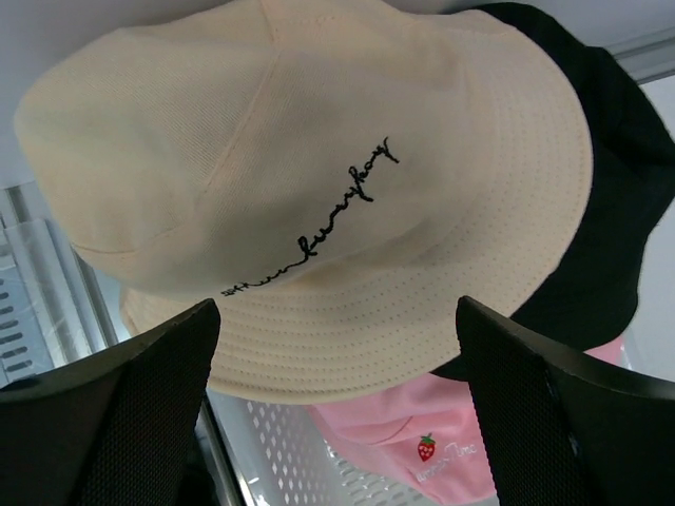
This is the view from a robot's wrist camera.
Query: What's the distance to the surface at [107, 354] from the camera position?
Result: 0.094 m from the camera.
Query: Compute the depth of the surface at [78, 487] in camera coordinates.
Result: The camera is 0.071 m from the surface at [78, 487].
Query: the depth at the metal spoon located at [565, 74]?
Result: The camera can't see the metal spoon from here.
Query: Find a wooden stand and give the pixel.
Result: This photo doesn't show any wooden stand.
